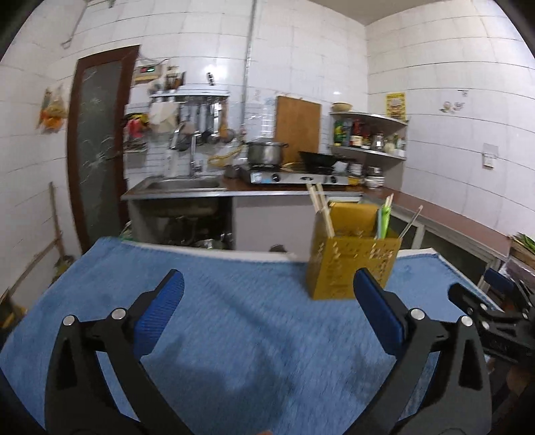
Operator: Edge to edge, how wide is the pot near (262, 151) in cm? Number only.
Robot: 23
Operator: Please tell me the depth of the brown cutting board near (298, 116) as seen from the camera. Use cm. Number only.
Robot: 162
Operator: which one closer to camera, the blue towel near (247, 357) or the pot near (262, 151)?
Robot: blue towel
